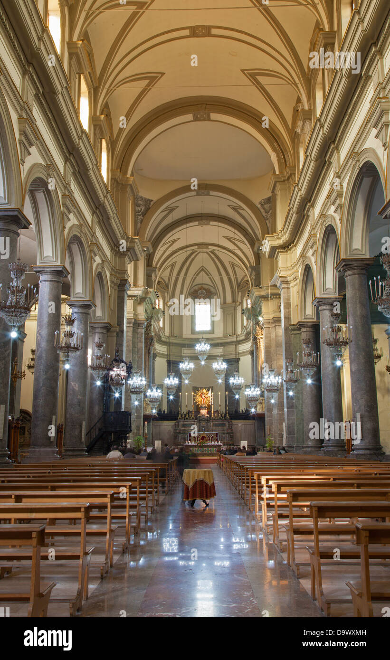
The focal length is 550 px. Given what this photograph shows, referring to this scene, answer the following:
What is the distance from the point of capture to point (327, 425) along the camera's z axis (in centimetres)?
1483

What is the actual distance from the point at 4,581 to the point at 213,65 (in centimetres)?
1851

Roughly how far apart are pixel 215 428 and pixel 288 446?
53.9ft

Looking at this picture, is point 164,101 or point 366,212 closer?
point 366,212

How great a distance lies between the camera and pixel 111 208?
18.5 metres

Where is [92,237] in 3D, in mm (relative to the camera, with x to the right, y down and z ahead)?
(-3165, -2863, 16922)

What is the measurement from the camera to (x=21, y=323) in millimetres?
8391

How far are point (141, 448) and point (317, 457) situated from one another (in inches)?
370

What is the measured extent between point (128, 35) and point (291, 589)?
53.0ft

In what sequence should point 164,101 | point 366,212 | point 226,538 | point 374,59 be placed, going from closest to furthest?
point 226,538 → point 374,59 → point 366,212 → point 164,101

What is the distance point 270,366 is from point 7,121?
59.5ft

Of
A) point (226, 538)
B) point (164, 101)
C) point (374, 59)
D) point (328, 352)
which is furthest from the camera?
point (164, 101)

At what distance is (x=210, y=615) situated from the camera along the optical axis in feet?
11.8

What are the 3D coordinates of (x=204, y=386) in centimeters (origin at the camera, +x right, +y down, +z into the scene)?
(75, 425, 4088)

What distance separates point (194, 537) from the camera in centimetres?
666

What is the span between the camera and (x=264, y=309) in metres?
26.2

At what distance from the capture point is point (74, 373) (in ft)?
50.9

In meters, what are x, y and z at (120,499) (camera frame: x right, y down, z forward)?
(-1.01, 2.30, 7.41)

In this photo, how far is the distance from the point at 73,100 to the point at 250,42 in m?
6.74

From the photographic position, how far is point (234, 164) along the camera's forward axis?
26469 mm

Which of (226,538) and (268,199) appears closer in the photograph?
(226,538)

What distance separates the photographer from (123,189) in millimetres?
21781

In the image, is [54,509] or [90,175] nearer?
[54,509]
